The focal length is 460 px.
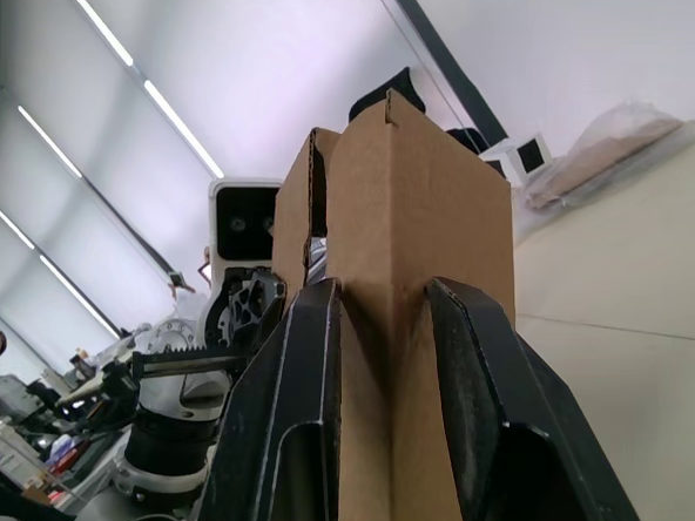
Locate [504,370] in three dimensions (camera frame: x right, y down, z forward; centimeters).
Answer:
(2.2, 1.5, 6.4)

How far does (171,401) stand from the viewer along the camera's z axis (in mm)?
298

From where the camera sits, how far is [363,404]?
97 mm

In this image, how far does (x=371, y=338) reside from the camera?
3.78 inches

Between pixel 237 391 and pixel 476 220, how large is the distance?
86 mm

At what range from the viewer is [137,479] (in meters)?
0.313

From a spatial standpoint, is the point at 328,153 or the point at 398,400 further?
the point at 328,153

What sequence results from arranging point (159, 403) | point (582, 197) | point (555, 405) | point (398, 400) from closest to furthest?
point (555, 405), point (398, 400), point (159, 403), point (582, 197)

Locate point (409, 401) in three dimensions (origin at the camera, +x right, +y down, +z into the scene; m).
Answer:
(0.012, 0.028, 0.092)

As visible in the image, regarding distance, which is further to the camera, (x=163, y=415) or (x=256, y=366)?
(x=163, y=415)

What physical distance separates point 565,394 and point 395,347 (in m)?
0.036

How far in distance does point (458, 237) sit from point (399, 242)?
2.7 cm

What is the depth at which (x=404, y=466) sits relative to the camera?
0.090m

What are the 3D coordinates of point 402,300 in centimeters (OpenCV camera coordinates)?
(1.1, 0.8, 9.5)

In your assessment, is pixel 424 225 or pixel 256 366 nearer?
pixel 256 366

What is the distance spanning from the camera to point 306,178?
13.5cm

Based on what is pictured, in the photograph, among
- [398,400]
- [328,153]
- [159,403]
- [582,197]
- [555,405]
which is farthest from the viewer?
[582,197]

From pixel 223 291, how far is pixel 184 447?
0.492 feet

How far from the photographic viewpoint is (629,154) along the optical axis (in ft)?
1.947

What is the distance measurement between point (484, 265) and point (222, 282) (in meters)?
0.154

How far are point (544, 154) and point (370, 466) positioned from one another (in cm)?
85.9

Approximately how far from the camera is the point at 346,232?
108 millimetres

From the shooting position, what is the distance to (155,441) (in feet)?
1.030
